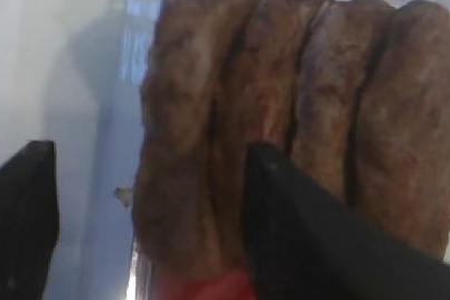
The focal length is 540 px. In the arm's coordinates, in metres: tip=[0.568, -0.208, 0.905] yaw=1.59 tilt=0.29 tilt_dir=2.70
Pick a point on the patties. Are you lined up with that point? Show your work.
Patties: at (302, 127)
Spot straight below the gripper: (144, 163)
Gap right in the picture ≈ 0.041 m
Gap up in the picture ≈ 0.007 m
Picture right, in the arm's axes = (cos(yaw), sin(yaw)) = (cos(1.59), sin(1.59)) = (-0.019, 1.000)
Picture up, in the arm's axes = (-sin(yaw), cos(yaw)) = (-1.000, -0.019)
Move = gap right * picture right + gap up * picture up = 0.041 * (-0.019, 1.000) + 0.007 * (-1.000, -0.019) = (-0.008, 0.041) m
Target = tip + move = (0.568, -0.208) + (-0.008, 0.041) = (0.560, -0.167) m
Length of the move = sqrt((-0.008)^2 + 0.041^2) = 0.042 m
Lined up (within 0.02 m)? 0.042 >= 0.02, so no
